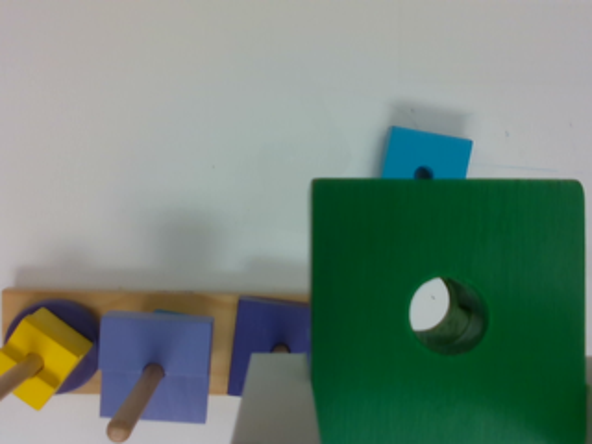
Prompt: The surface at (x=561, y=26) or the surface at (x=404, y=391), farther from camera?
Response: surface at (x=561, y=26)

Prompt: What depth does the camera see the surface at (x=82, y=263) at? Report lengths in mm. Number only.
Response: 486

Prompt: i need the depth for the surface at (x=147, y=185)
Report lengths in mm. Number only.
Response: 484

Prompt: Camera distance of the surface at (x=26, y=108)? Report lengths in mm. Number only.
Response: 477

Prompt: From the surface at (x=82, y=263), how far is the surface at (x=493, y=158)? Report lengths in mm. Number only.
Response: 363

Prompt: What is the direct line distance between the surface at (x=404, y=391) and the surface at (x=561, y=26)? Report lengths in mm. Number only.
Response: 474

